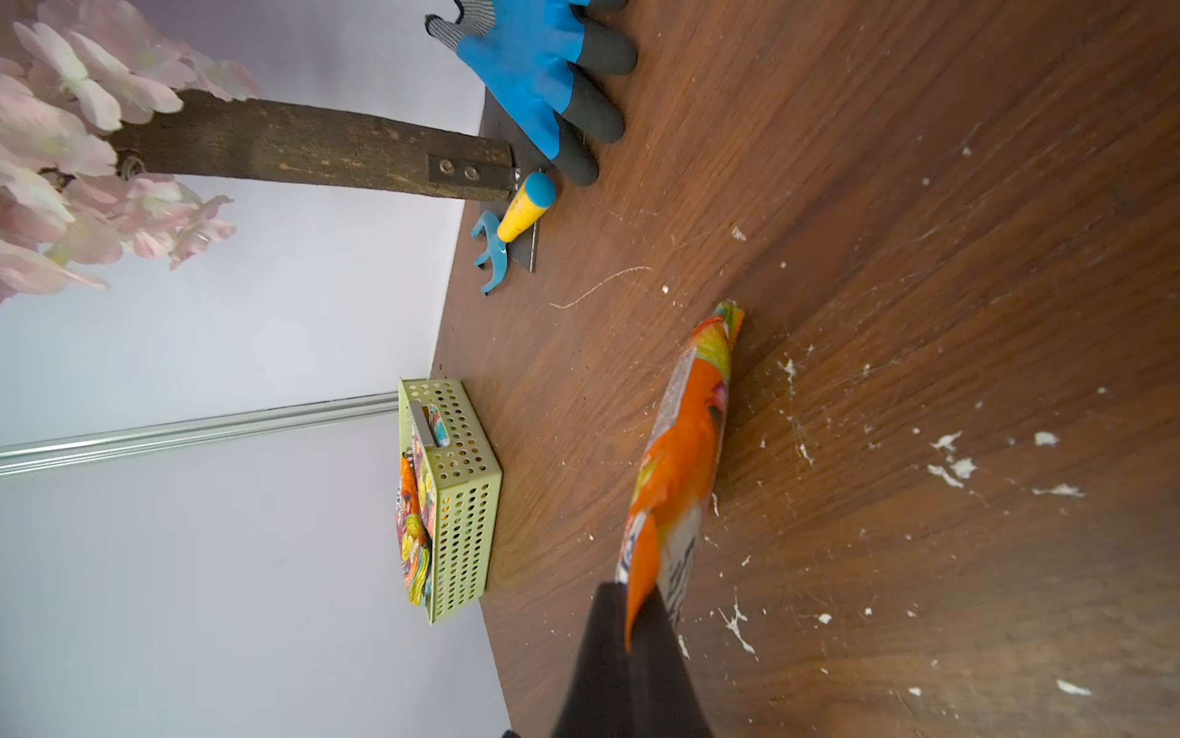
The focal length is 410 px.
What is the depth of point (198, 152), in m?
0.27
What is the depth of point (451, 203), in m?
0.56
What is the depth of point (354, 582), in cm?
71.0
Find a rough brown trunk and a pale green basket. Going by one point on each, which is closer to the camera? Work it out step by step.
Rough brown trunk: pixel (255, 139), depth ~ 28.8 cm
Pale green basket: pixel (464, 472), depth ~ 50.2 cm
Compare the depths: 28.8 < 50.2
Answer: rough brown trunk
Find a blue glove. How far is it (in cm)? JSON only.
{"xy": [522, 42], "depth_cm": 29.6}
